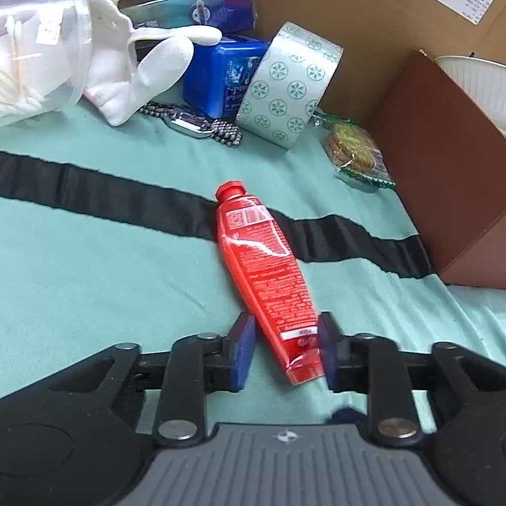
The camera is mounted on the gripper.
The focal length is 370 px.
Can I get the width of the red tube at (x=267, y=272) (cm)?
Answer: approximately 3.1 centimeters
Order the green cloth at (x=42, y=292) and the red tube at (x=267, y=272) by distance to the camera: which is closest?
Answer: the green cloth
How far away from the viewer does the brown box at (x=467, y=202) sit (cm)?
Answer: approximately 22.3 centimeters
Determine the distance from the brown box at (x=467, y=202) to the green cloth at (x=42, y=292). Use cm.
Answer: approximately 24.3 centimeters
